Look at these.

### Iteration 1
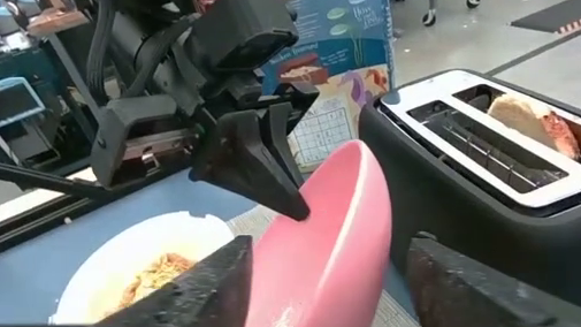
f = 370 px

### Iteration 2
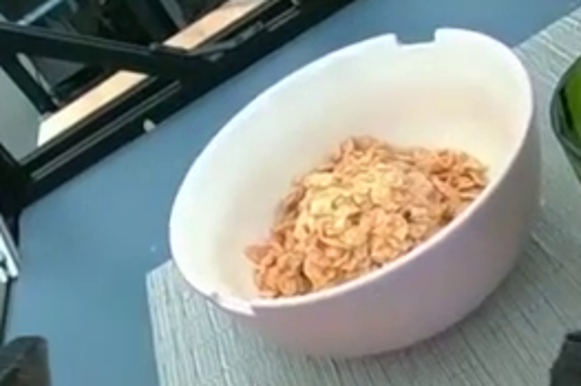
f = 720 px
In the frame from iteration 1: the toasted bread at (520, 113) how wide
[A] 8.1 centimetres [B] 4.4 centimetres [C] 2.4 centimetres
[C]
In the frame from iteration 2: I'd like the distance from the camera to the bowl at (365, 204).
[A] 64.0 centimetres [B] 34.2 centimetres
[B]
